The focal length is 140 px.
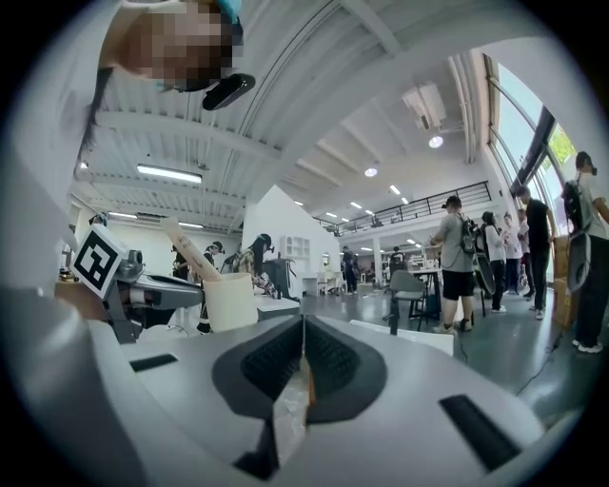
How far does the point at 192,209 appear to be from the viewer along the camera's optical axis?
12.120ft

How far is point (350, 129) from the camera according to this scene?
4704 mm

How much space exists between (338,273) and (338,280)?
0.260 meters

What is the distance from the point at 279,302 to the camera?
1456 mm

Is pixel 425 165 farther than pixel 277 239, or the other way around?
pixel 425 165

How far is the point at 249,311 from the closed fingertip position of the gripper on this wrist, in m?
0.163

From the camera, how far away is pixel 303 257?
4608 mm

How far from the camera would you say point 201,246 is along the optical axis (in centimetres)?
430.3

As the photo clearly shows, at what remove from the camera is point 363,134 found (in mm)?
4878

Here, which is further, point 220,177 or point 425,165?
point 425,165

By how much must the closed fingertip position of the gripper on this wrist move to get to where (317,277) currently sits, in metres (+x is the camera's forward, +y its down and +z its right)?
(4.436, 0.983, 0.337)

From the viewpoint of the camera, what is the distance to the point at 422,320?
170.5cm

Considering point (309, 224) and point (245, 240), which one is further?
point (309, 224)

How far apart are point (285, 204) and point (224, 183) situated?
220.4cm

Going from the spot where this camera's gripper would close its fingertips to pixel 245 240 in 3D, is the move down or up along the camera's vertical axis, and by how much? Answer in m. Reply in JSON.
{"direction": "up", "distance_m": 0.159}

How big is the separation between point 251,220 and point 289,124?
7.084 feet

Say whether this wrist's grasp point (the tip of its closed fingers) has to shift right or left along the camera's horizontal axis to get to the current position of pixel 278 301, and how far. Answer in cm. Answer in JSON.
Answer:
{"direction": "left", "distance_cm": 30.9}

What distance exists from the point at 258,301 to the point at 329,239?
4718 millimetres

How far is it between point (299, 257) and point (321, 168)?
5.375m

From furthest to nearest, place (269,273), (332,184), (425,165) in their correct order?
(332,184) > (425,165) > (269,273)

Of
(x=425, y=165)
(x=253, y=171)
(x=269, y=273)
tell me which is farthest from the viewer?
(x=425, y=165)

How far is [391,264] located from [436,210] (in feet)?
11.709

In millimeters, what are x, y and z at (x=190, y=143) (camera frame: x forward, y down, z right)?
(1536, -1529, -1741)

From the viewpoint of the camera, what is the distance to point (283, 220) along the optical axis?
440.6 centimetres

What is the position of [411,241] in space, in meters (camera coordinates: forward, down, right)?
(6.517, -0.203, 5.409)

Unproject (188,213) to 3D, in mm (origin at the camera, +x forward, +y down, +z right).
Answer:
(3777, -1002, -3754)

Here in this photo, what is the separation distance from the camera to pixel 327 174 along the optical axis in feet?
25.010
